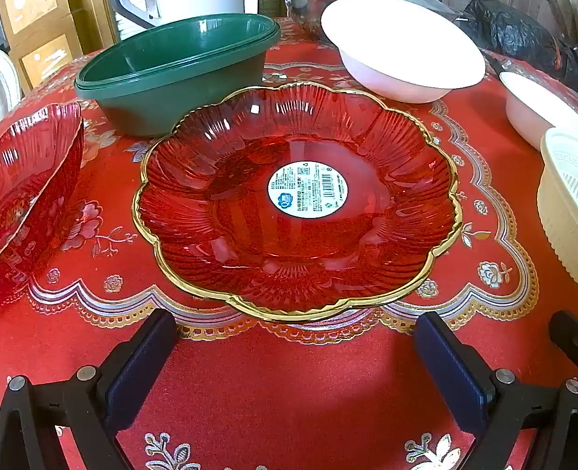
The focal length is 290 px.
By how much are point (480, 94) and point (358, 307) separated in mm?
325

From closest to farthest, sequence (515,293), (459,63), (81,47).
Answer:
(515,293)
(459,63)
(81,47)

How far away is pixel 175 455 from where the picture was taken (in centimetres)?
8.1

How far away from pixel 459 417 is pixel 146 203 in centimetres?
14.6

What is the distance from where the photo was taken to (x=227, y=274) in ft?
0.37

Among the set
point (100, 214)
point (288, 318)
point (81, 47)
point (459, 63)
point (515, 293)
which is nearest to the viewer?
point (288, 318)

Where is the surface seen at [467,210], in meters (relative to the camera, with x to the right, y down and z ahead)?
(0.109, -0.015, 0.152)

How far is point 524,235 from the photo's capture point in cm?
14.0

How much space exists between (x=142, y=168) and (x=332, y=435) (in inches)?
5.74

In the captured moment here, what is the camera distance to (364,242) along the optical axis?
13.3cm

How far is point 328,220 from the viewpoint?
0.14 metres

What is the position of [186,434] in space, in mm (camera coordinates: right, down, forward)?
(-40, 77, 87)

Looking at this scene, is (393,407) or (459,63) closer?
(393,407)

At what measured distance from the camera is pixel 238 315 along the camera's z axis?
118mm

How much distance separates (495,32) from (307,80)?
654mm

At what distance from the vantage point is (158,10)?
0.28 meters

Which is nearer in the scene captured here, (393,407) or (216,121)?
(393,407)

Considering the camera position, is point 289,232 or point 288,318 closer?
point 288,318

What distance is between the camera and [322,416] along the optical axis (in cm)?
9.3

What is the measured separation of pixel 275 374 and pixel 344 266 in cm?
5.5

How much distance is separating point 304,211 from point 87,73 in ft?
0.69

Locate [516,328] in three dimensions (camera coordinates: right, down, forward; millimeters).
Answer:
(116, 48, 107)

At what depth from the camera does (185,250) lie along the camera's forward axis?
11.6 centimetres
